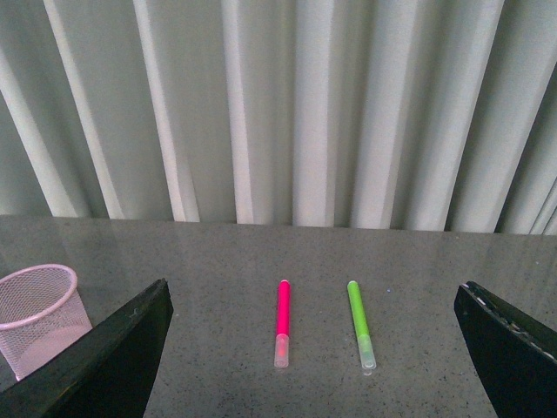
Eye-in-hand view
Compared with the spot at pixel (325, 165), is the spot at pixel (408, 376) farther from the camera? (yes/no) No
Is the spot at pixel (244, 329) nearer to the camera than the spot at pixel (361, 387), or the other way round? spot at pixel (361, 387)
Depth check: is the spot at pixel (215, 309) in front of the spot at pixel (320, 266) from the camera's point of view? (yes/no) Yes
